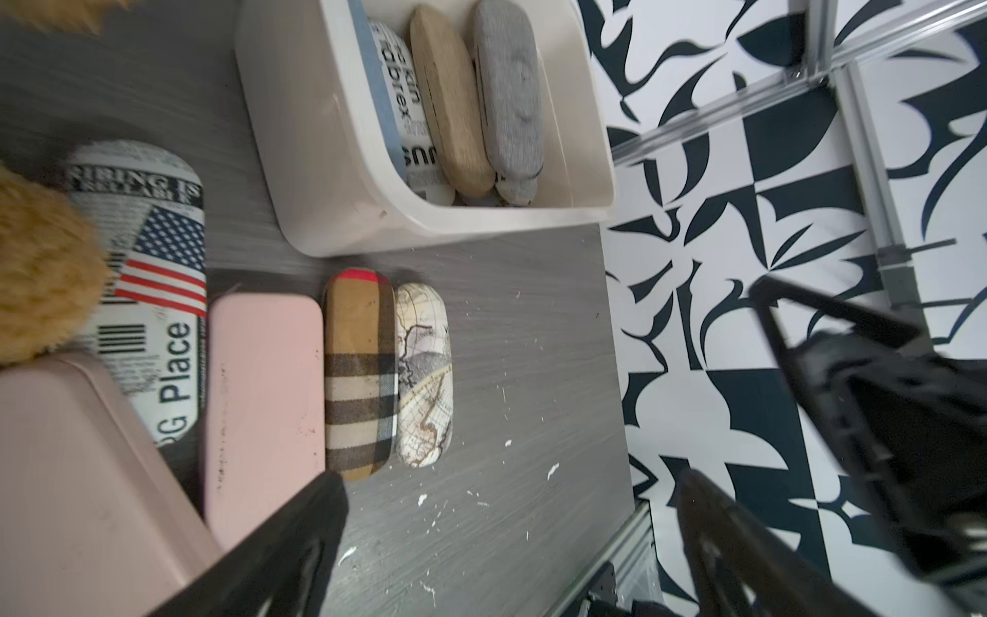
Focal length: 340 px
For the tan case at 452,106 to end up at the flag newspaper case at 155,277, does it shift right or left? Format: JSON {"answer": "left"}
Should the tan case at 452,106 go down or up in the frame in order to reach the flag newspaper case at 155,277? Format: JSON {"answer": "down"}
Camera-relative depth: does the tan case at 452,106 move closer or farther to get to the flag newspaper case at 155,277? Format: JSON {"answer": "closer"}
